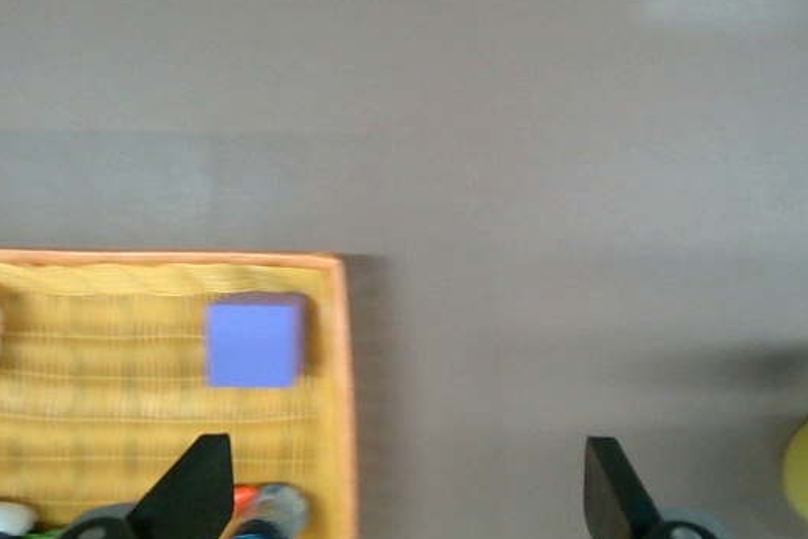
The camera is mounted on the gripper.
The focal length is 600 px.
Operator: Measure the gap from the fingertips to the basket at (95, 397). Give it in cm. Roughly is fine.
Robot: 43 centimeters
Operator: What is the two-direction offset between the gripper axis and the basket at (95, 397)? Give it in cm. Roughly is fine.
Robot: left: 28 centimeters, then down: 9 centimeters
